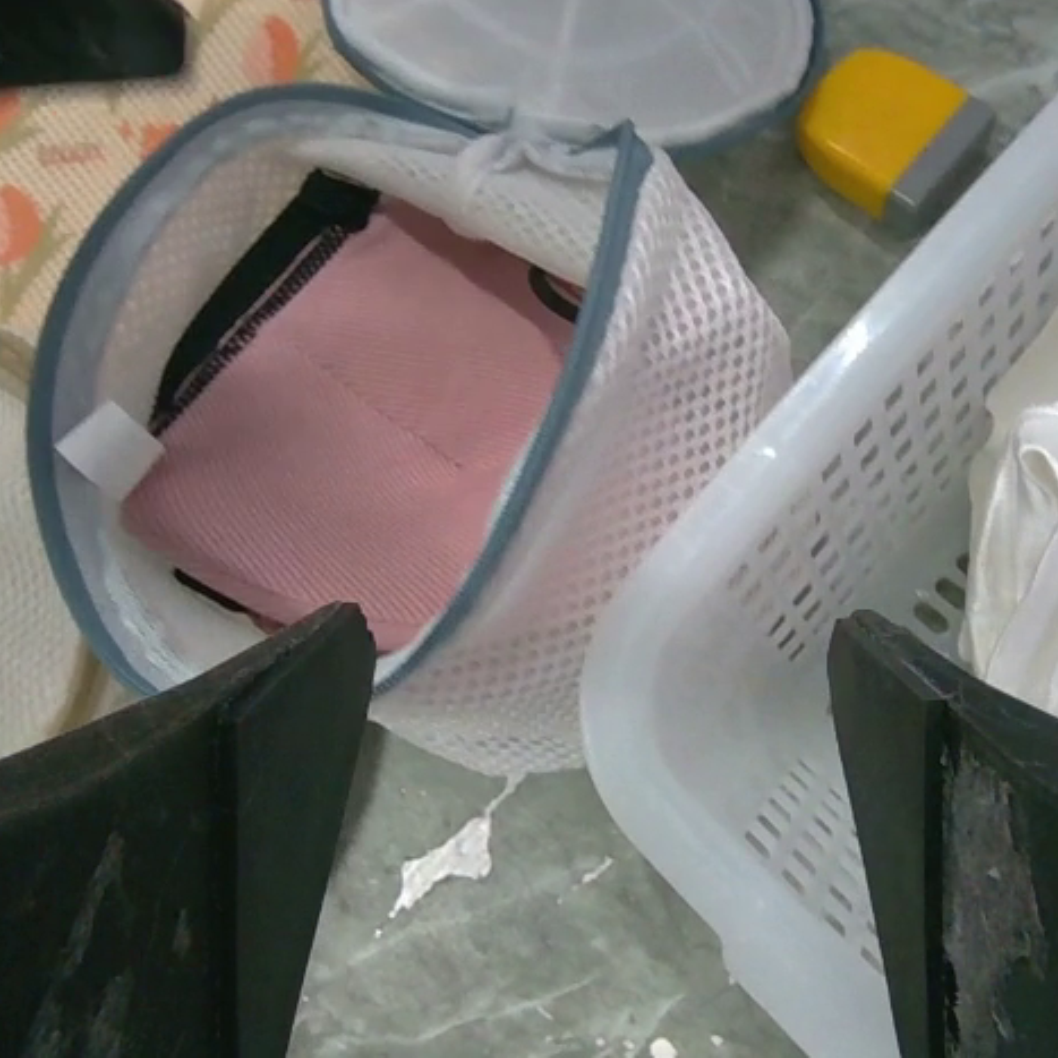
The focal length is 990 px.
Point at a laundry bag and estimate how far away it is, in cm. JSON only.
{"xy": [535, 175], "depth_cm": 24.8}
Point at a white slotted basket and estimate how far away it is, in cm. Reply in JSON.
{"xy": [821, 531], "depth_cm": 22.9}
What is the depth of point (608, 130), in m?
0.268
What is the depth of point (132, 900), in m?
0.080
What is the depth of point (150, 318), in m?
0.226
